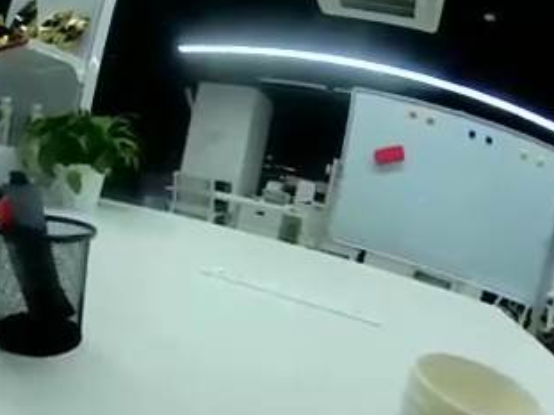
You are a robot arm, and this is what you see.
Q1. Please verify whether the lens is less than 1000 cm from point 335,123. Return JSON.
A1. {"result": true}

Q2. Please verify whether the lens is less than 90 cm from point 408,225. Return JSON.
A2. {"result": false}

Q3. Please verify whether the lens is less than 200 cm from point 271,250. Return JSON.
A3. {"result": true}

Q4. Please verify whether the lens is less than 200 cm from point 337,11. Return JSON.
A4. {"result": false}

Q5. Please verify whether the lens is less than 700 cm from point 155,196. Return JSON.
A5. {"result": true}

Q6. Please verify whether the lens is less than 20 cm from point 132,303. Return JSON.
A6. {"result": false}

